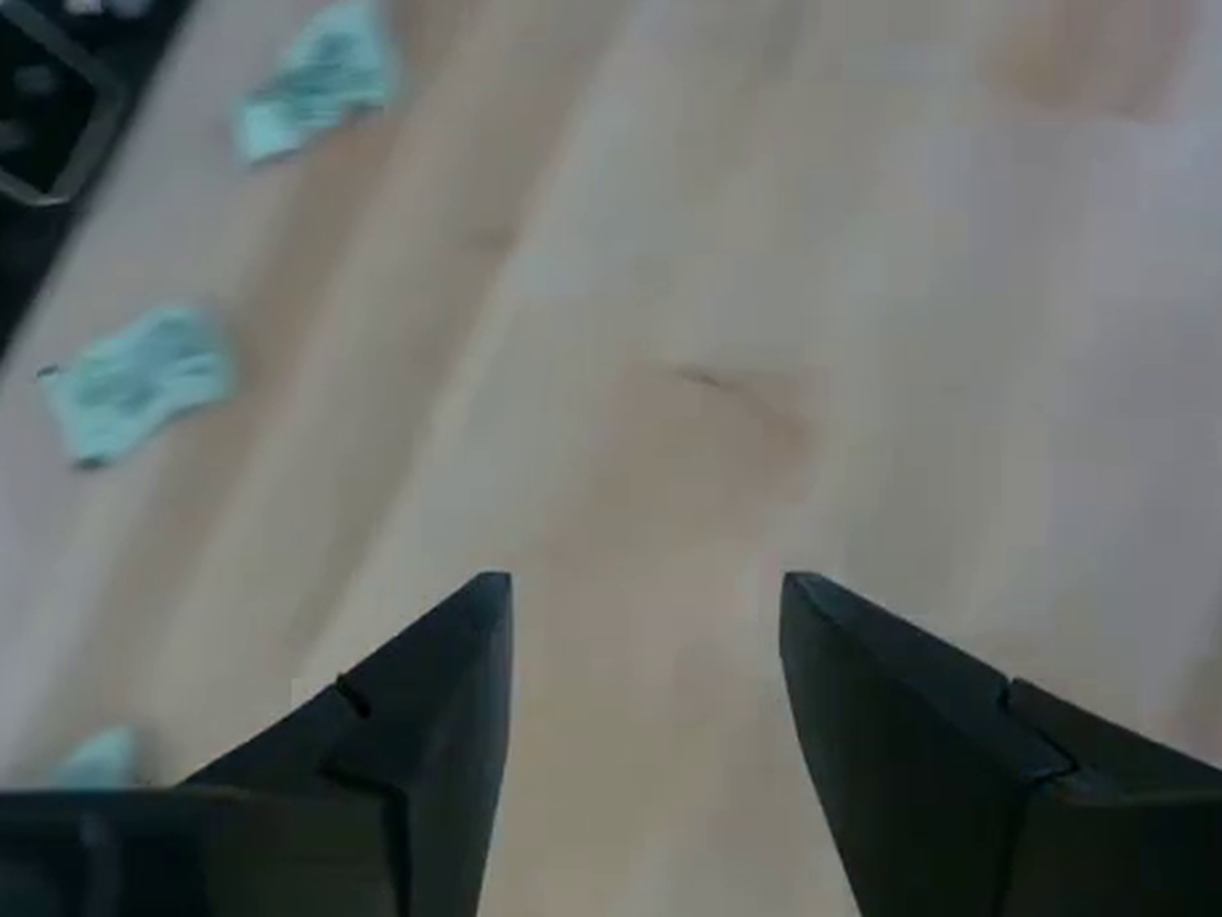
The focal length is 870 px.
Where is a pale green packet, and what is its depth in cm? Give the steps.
Pixel: (149, 372)
Endpoints: (60, 428), (224, 335)
Size in the image = sqrt((224 - 60)**2 + (428 - 335)**2) = 189 px
Real size ~ 5.4 cm
Distance = focal length * real size / size in the image = 870 * 5.4 / 189 = 24.9 cm
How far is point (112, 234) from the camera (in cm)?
26.1
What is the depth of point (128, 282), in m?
0.255
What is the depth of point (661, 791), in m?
0.189
